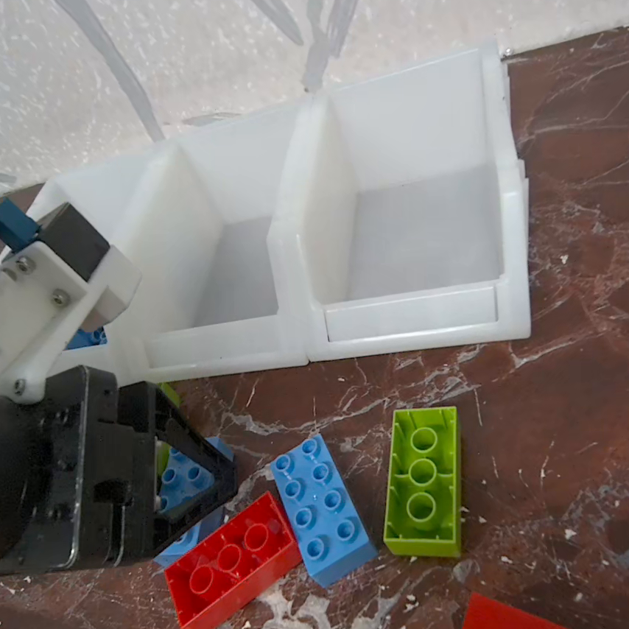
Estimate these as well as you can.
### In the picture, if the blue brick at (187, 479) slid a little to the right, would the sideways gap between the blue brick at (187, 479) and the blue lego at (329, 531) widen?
no

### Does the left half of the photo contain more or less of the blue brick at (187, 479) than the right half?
more

